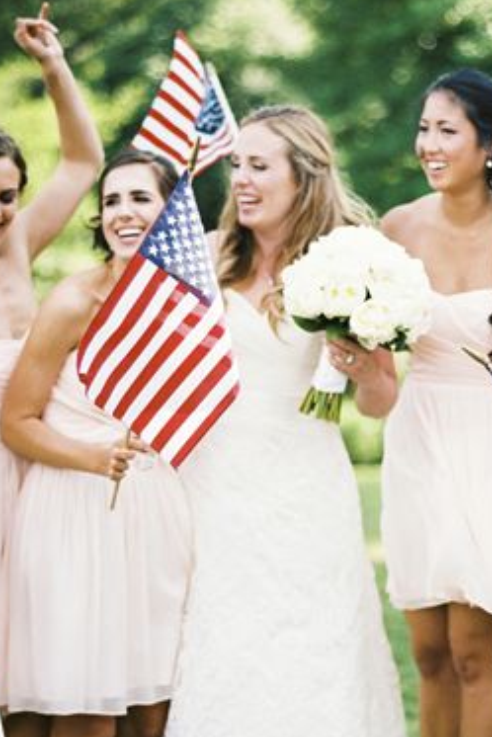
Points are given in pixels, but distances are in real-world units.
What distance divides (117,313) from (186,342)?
0.22 meters

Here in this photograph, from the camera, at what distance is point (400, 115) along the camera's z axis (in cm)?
2430

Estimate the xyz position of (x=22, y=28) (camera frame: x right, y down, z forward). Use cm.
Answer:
(-78, -118, 540)

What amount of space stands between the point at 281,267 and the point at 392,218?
31.8 inches

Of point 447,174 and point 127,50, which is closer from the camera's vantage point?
point 447,174

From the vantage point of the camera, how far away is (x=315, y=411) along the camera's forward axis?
16.1 ft

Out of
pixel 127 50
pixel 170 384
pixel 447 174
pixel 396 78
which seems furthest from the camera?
pixel 127 50

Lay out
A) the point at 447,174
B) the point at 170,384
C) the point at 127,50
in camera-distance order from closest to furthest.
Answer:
the point at 170,384 < the point at 447,174 < the point at 127,50

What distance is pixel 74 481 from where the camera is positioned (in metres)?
4.82

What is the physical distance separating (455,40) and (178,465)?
20109 millimetres

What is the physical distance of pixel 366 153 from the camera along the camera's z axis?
24076 millimetres

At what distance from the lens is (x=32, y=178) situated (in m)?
19.4

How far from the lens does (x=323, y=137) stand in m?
5.15

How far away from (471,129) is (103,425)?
65.1 inches

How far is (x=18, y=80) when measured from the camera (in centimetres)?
2296

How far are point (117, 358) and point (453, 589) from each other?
1528mm

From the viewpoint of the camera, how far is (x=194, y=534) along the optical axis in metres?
4.91

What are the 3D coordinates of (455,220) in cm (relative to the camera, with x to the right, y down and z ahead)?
(75, -53, 549)

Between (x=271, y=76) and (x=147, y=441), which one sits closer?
(x=147, y=441)

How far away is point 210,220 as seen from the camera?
27.7 m

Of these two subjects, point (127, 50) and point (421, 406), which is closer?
point (421, 406)

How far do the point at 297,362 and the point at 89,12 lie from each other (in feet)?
85.9

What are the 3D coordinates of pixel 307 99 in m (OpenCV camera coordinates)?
(1.06, -4.65, 26.70)
